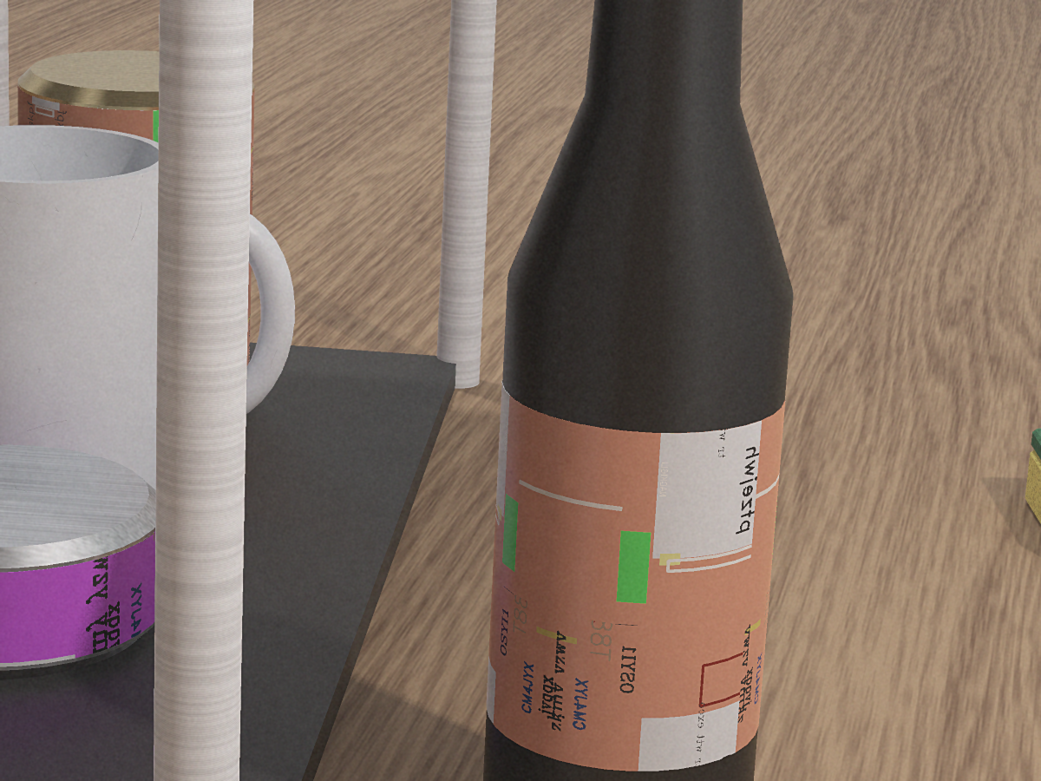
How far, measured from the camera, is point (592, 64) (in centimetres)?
54.7

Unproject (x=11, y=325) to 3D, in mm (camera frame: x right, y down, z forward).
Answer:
(-142, -18, 754)

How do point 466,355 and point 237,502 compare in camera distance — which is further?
point 466,355

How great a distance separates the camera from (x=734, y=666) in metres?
0.569

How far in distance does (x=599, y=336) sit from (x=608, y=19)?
0.063 metres

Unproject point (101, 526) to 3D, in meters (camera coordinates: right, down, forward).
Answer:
(-0.105, 0.034, 0.677)

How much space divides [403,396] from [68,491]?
22.0 centimetres

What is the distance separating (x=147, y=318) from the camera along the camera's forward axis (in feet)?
2.543

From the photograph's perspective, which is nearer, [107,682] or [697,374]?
[697,374]

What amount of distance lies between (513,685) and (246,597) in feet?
0.560

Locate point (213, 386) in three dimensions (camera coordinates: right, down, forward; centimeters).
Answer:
(-5.2, -0.1, 45.6)

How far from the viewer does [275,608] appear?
72.2cm

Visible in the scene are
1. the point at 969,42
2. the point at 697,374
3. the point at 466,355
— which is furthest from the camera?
the point at 969,42

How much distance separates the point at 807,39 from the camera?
1.644 metres

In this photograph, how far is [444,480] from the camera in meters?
0.853

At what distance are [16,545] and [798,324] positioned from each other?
0.451 meters

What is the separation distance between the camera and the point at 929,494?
2.829 ft

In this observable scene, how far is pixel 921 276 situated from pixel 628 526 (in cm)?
59.3

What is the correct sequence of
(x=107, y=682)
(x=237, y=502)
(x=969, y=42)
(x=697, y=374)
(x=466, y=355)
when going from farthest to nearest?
(x=969, y=42)
(x=466, y=355)
(x=107, y=682)
(x=697, y=374)
(x=237, y=502)

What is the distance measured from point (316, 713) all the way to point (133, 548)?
0.212ft

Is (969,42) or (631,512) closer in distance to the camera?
(631,512)

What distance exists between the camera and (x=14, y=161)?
0.810 m

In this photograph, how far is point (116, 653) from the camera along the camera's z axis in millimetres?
687
